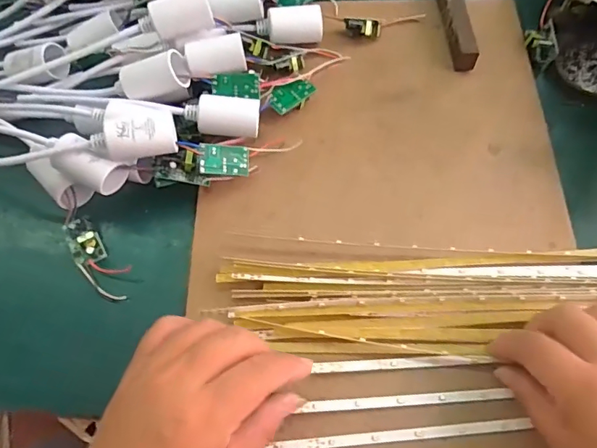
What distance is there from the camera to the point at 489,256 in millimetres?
326

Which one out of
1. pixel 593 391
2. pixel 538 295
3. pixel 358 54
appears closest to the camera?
pixel 593 391

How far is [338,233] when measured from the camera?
1.094 ft

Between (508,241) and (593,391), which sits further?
(508,241)

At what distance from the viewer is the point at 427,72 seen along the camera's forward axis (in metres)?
0.40

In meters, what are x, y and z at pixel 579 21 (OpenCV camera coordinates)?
(0.232, -0.168, 0.407)

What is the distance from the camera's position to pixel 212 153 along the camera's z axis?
340 millimetres

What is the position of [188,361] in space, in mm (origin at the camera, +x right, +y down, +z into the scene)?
(-54, 68, 244)

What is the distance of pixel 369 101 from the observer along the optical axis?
1.274ft

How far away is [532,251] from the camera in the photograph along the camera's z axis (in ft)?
1.08

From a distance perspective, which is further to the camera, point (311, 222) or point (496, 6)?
point (496, 6)

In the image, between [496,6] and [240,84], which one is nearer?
[240,84]

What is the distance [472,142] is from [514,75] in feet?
0.26

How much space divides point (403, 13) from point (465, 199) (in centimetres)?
18.5

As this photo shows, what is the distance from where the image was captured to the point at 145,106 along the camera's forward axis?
0.33 m

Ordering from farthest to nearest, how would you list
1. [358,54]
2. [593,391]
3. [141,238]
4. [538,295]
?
[358,54], [141,238], [538,295], [593,391]

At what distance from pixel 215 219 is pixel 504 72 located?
10.18 inches

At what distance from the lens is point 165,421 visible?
22.1 centimetres

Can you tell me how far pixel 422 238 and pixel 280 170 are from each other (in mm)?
114

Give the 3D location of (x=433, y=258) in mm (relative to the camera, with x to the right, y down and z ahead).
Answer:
(90, 23, 326)

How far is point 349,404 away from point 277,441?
4.7cm

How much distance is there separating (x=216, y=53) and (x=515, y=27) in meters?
0.25

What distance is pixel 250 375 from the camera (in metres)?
0.24
